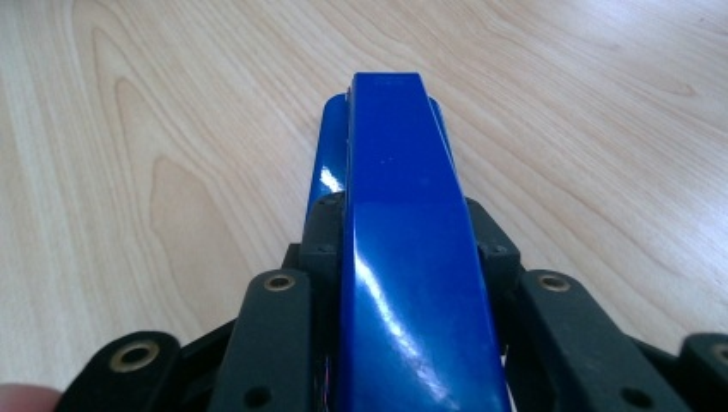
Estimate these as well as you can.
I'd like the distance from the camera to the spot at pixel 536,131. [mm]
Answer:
about 162 mm
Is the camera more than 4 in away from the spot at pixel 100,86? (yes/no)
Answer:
yes
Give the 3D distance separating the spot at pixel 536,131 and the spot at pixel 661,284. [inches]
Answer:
about 2.9 in
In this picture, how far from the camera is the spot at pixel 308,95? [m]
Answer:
about 0.172 m
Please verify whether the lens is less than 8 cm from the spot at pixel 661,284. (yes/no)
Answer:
no
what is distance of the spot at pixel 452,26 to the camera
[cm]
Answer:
about 20.4 cm
